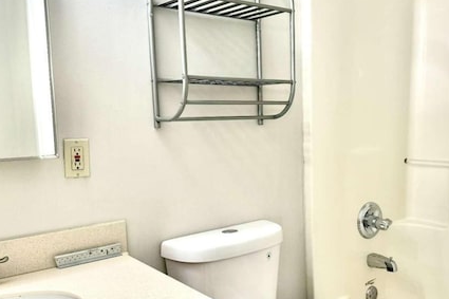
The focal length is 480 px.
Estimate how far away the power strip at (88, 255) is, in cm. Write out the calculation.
Opposite edges: (54, 263), (122, 248)
Actual span ≈ 20.7 cm
Span in the image = √((122 - 54)² + (263 - 248)²) = 70 px
Distance from the camera = focal length × actual span / span in the image = 480 × 20.7 / 70 = 141.9 cm
